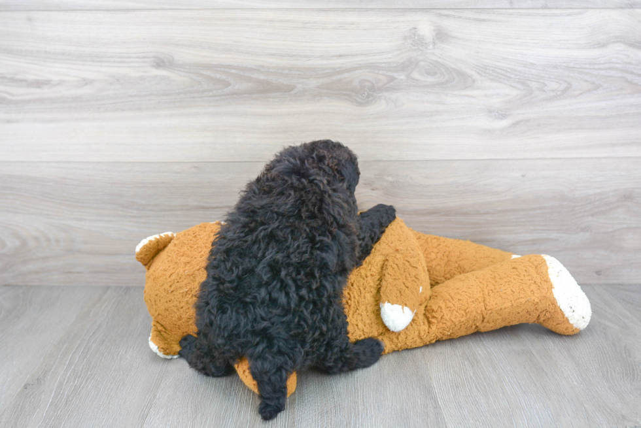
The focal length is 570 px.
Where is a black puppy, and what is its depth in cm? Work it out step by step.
Location: (288, 273)
Edges: (258, 410), (333, 142)
Span in pixels = √((333 − 258)² + (410 − 142)²) = 278 px
Real span ≈ 33.9 cm
Depth = focal length × real span / span in pixels = 570 × 33.9 / 278 = 69.5 cm
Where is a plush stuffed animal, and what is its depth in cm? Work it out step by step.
Location: (384, 290)
Edges: (146, 287), (587, 300)
Span in pixels = √((587 − 146)² + (300 − 287)²) = 441 px
Real span ≈ 61.6 cm
Depth = focal length × real span / span in pixels = 570 × 61.6 / 441 = 79.6 cm
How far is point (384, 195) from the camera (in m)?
0.949
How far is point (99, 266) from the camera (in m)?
1.014
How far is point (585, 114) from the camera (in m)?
0.916
